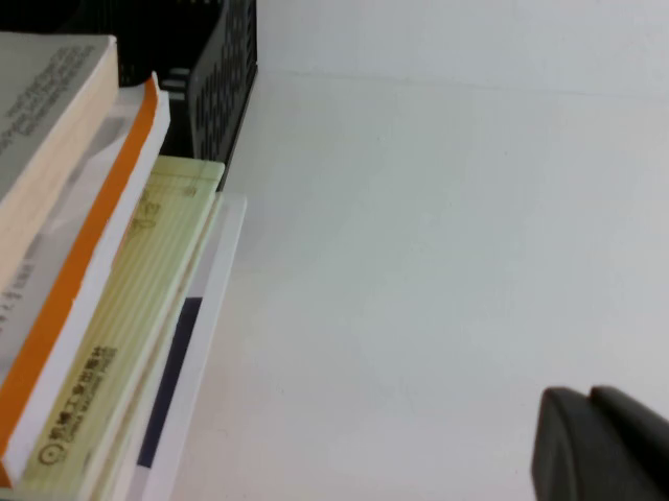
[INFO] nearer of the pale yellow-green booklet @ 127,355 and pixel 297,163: the pale yellow-green booklet @ 127,355
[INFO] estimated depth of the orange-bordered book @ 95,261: 19.4 cm
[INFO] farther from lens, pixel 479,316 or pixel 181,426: pixel 479,316
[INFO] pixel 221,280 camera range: 29.0 cm
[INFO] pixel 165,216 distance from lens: 25.6 cm
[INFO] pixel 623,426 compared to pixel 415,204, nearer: pixel 623,426
